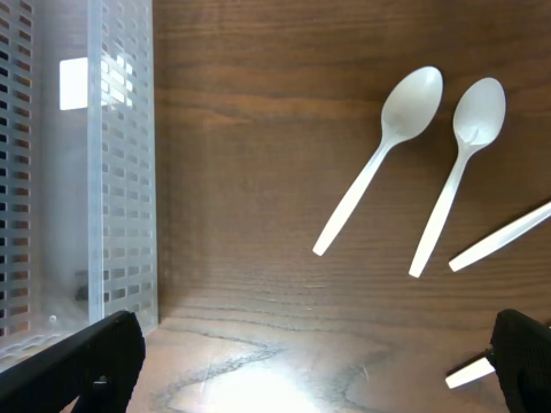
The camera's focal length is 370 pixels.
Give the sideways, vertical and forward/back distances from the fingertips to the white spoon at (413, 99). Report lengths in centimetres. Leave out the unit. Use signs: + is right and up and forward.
(+7.8, +2.6, +22.2)
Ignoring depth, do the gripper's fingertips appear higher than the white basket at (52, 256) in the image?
no
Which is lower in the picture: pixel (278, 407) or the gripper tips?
pixel (278, 407)
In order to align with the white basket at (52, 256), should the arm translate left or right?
left
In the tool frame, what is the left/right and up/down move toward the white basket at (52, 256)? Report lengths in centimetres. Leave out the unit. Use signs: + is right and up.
(-21.3, -9.4)
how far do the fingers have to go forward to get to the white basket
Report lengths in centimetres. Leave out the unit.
18.6
